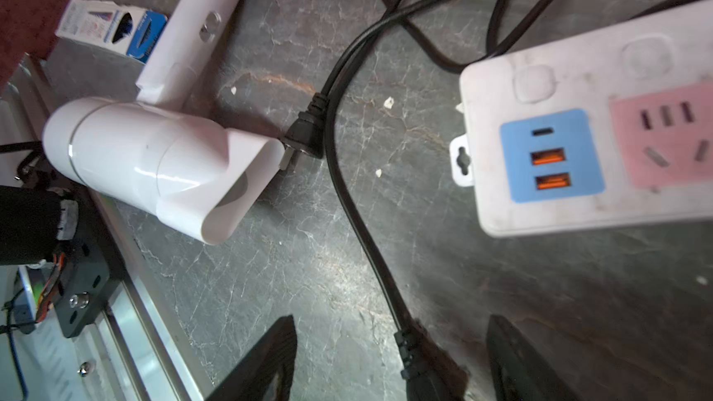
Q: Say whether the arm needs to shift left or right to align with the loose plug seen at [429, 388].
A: right
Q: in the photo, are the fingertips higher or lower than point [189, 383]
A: higher
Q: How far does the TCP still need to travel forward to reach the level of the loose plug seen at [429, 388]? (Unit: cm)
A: 1
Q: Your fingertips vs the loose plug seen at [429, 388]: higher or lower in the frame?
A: higher
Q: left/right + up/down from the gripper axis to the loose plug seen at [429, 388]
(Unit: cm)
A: 2 to the right / 5 down
